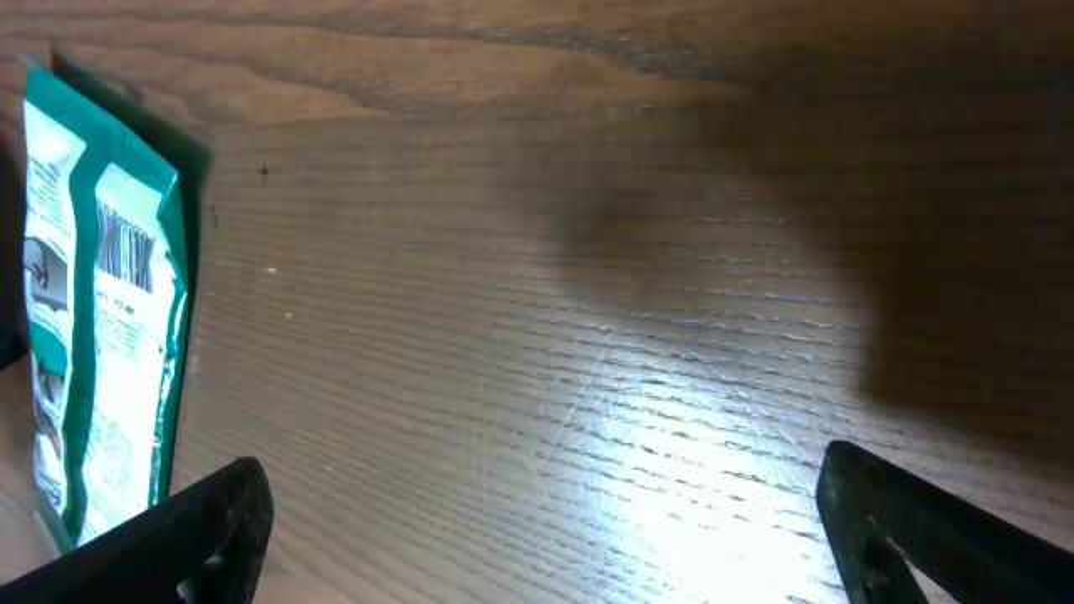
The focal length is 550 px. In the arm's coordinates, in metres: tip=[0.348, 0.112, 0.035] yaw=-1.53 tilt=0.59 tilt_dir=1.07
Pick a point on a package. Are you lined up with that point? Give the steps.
Package: pixel (106, 244)
Where the gripper would land: (627, 417)
Error right in the picture ≈ -0.229 m
Error up in the picture ≈ 0.039 m
Picture right, in the arm's axes = (cos(yaw), sin(yaw)) = (cos(-1.53), sin(-1.53)) = (0.041, -0.999)
Picture up, in the arm's axes = (-sin(yaw), cos(yaw)) = (0.999, 0.041)
Move = error right · picture right + error up · picture up = -0.229 · (0.041, -0.999) + 0.039 · (0.999, 0.041) = (0.030, 0.230) m
Goal = tip + move = (0.348, 0.112) + (0.030, 0.230) = (0.378, 0.342) m
Distance to move = √(0.030² + 0.230²) = 0.232 m
Lined up (within 0.02 m)? 0.232 ≥ 0.02, so no
